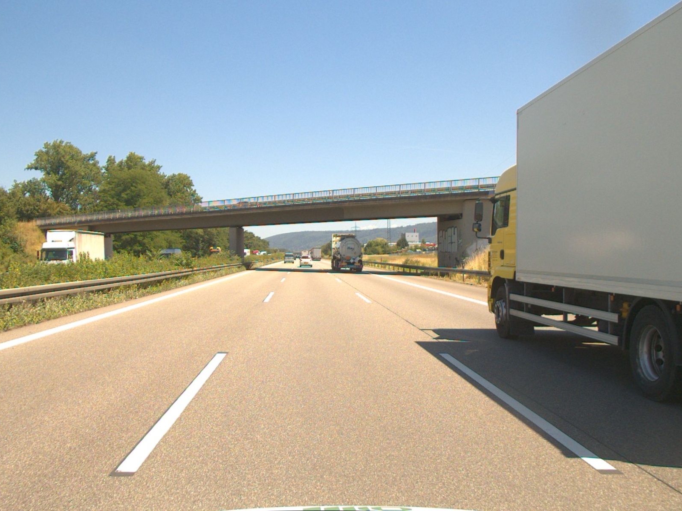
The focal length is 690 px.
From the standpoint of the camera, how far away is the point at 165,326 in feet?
48.1

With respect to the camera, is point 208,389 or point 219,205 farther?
point 219,205

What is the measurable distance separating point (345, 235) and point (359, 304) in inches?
1735

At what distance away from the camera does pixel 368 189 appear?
6230cm

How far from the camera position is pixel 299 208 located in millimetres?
67026

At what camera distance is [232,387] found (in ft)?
25.8

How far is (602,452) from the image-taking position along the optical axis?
5.59 meters

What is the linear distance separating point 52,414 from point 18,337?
267 inches

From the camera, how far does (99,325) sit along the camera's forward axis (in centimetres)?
1445

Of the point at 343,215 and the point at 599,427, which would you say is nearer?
the point at 599,427

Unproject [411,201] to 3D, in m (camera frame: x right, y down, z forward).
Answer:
(6.02, -4.43, 59.06)

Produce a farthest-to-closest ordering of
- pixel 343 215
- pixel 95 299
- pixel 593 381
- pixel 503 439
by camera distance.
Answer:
pixel 343 215 > pixel 95 299 > pixel 593 381 > pixel 503 439

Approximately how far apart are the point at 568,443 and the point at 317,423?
2.20 meters

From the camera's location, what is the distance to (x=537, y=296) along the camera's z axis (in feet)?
38.3

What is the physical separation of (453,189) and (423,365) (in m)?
49.5

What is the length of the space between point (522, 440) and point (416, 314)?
40.7 ft

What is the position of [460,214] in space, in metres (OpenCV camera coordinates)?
(10.28, -3.32, 59.39)

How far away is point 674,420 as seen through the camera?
663 cm

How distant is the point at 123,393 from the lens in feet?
24.5

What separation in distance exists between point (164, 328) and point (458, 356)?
6439 millimetres

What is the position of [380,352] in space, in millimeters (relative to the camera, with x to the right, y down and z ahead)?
(626, 1485, 11080)

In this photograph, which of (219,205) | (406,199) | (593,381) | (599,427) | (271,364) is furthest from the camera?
(219,205)
